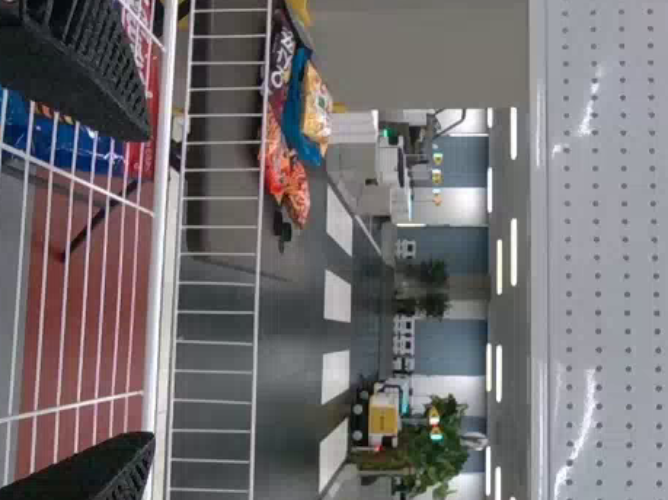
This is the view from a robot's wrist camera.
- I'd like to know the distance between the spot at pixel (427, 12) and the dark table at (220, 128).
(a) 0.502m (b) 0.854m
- b
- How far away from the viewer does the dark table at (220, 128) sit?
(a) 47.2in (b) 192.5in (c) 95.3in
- a
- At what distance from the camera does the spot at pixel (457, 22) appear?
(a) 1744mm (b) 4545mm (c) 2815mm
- a
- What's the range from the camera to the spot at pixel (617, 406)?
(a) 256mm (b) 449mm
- b
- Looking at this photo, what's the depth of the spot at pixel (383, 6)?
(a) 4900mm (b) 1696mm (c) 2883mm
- b
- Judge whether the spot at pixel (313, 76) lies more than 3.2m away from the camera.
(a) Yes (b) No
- b
